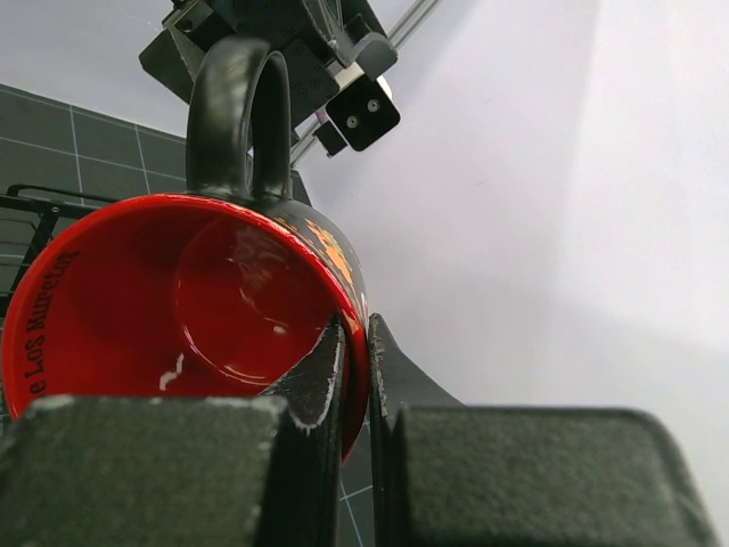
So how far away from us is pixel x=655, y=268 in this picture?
About 25.2 inches

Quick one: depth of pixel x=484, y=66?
About 32.9 inches

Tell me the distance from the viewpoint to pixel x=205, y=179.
About 4.9 inches

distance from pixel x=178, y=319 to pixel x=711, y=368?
About 27.1 inches

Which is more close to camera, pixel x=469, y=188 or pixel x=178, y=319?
Pixel x=178, y=319

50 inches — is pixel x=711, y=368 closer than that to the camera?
Yes

